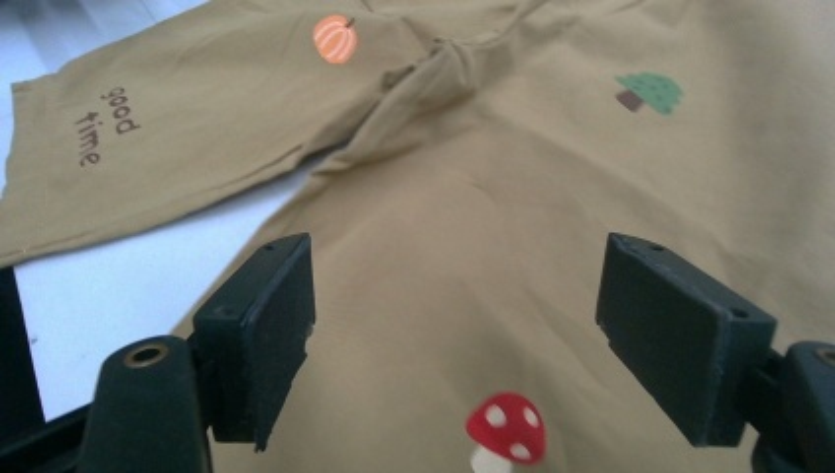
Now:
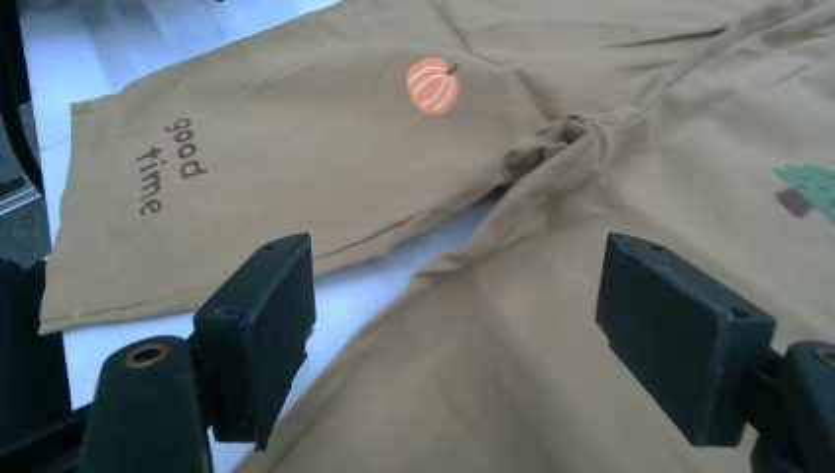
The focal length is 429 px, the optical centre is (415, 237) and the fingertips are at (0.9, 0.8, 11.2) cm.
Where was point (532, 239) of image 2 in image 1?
[420, 150]
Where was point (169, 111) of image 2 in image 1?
[105, 82]
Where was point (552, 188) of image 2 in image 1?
[420, 96]
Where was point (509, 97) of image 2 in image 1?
[399, 41]
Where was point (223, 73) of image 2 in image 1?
[152, 48]
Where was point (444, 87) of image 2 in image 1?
[344, 39]
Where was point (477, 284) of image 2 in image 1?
[370, 185]
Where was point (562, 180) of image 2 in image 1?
[428, 88]
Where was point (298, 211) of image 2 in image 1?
[221, 150]
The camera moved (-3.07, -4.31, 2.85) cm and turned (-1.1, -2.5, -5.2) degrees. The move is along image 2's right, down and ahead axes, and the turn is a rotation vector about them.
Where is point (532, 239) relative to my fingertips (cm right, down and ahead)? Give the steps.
Match in image 1: (420, 150)
Lens distortion: small
Corrected for the turn = (420, 150) rotated by (1.1, 2.5, 5.2) degrees = (447, 143)
Parallax in y = 143 - 239 = -96 px
Pixels from centre = 143 - 237 = -94 px
Depth = (focal length × move down - pixels from centre × move ahead) / parallax = (429 × (-4.31) - (-94) × 2.85) / (-96) = (-1848.99 - (-267.9)) / (-96) = -1581.09 / (-96) = 16.5 cm
Right of the camera = (x - centre x) × depth / focal length = (532 - 415) × 16.5 / 429 = 4.5 cm
Down from the camera = (y - centre y) × depth / focal length = (239 - 237) × 16.5 / 429 = 0.1 cm
From the fingertips = (right, down, depth) - fingertips = (4.5, 0.1, 16.5) - (0.9, 0.8, 11.2) = (3.6, -0.7, 5.3) cm
Is that point where the fingertips would close? no
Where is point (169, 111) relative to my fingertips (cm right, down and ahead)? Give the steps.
Match in image 1: (105, 82)
Lens distortion: small
Corrected for the turn = (105, 82) rotated by (1.1, 2.5, 5.2) degrees = (146, 51)
Parallax in y = 51 - 111 = -60 px
Pixels from centre = 51 - 237 = -186 px
Depth = (focal length × move down - pixels from centre × move ahead) / parallax = (429 × (-4.31) - (-186) × 2.85) / (-60) = (-1848.99 - (-530.1)) / (-60) = -1318.89 / (-60) = 22.0 cm
Right of the camera = (x - centre x) × depth / focal length = (169 - 415) × 22.0 / 429 = -12.6 cm
Down from the camera = (y - centre y) × depth / focal length = (111 - 237) × 22.0 / 429 = -6.5 cm
From the fingertips = (right, down, depth) - fingertips = (-12.6, -6.5, 22.0) - (0.9, 0.8, 11.2) = (-13.5, -7.3, 10.8) cm
Is that point where the fingertips would close? no
